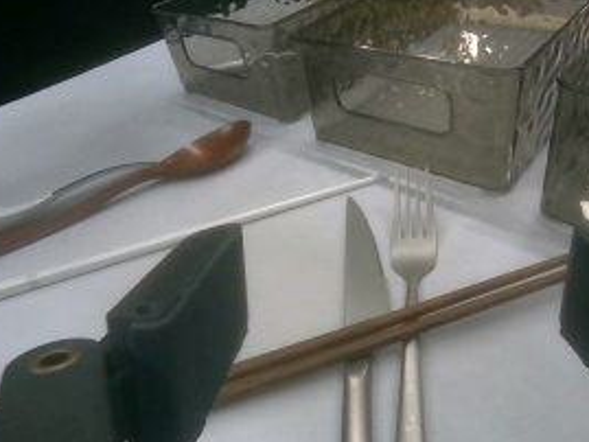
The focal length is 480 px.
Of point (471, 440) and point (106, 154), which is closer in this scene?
point (471, 440)

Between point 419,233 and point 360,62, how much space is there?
107mm

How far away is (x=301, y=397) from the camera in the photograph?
197 mm

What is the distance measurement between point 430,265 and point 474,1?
0.344 meters

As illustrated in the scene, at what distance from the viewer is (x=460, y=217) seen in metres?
0.257

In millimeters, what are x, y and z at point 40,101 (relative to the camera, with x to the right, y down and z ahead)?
(-250, -119, 511)

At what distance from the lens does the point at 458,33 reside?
44.9cm

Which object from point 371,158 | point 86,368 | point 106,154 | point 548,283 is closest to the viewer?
point 86,368

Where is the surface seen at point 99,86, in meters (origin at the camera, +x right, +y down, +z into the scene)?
(-0.196, -0.138, 0.516)

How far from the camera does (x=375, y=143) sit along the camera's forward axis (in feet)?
1.015

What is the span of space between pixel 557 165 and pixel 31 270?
0.983 ft

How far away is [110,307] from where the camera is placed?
26.3cm

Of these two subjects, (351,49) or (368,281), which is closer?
(368,281)

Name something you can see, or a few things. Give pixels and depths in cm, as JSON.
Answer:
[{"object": "white spoon", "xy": [5, 217], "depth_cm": 32.3}, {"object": "knife", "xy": [366, 276], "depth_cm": 23.6}, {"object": "fork", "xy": [412, 230], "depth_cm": 25.5}, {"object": "wooden spoon", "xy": [193, 156], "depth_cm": 34.3}]

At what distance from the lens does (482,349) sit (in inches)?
7.61

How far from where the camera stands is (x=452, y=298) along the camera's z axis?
0.649 feet

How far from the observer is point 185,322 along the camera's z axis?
7.3cm

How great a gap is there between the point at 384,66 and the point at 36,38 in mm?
519
